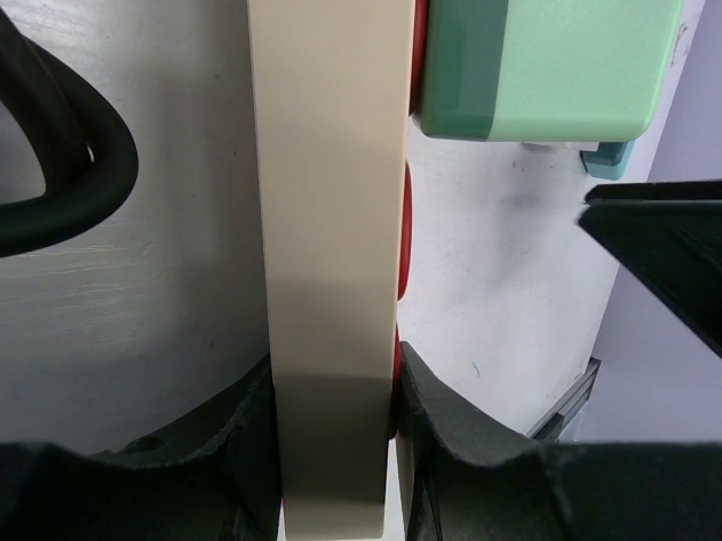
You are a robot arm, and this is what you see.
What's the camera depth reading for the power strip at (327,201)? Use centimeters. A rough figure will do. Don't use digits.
Nine centimetres.

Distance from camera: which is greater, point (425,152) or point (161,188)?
Point (425,152).

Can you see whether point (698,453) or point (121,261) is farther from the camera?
Point (121,261).

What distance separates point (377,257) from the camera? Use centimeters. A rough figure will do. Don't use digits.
Nine centimetres.

